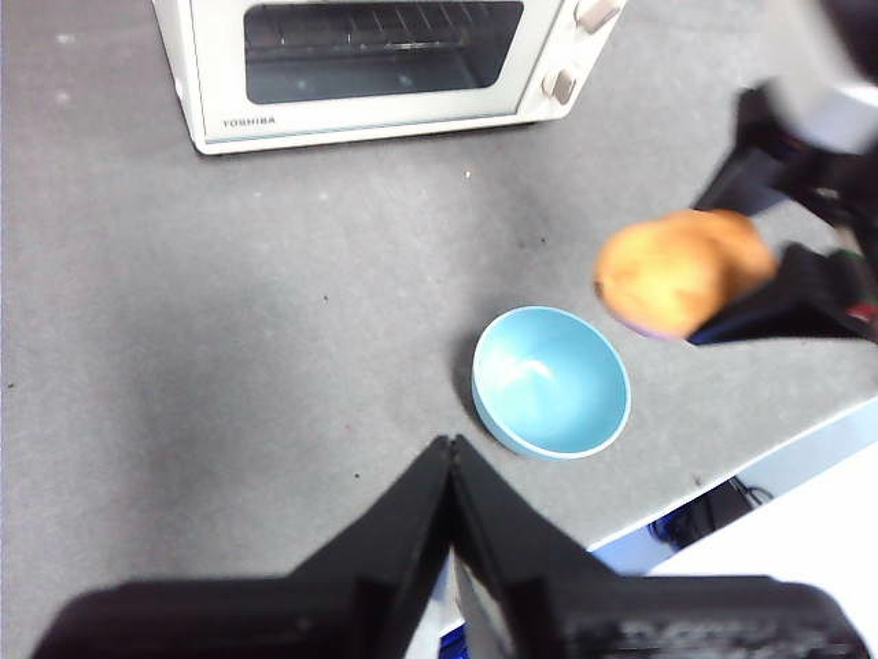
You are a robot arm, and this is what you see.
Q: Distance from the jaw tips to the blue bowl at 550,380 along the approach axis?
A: 34.9 centimeters
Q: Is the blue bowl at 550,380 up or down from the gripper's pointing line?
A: down
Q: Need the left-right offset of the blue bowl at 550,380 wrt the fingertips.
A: right: 8.1 centimeters
